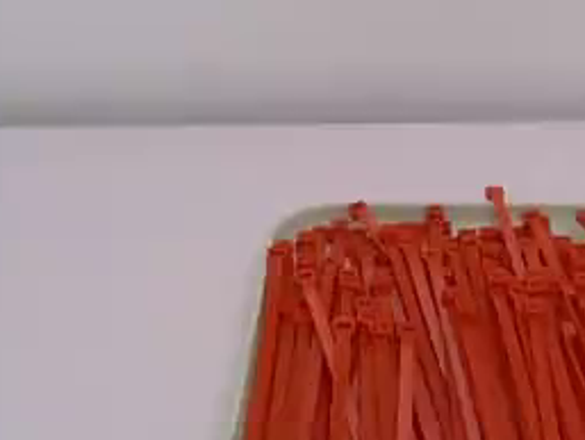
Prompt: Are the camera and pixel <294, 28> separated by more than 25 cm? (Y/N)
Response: Y

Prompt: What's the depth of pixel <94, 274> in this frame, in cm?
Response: 44.2 cm

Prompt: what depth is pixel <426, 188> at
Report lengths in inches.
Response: 19.3 in

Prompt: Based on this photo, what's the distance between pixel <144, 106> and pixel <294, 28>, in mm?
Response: 112 mm

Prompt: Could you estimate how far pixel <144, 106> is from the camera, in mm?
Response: 595 mm

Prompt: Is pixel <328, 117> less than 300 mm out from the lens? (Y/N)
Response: N

